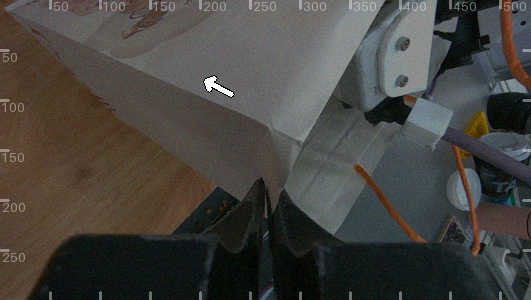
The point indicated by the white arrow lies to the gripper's left.
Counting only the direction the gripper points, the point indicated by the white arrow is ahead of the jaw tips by 0.5 centimeters.
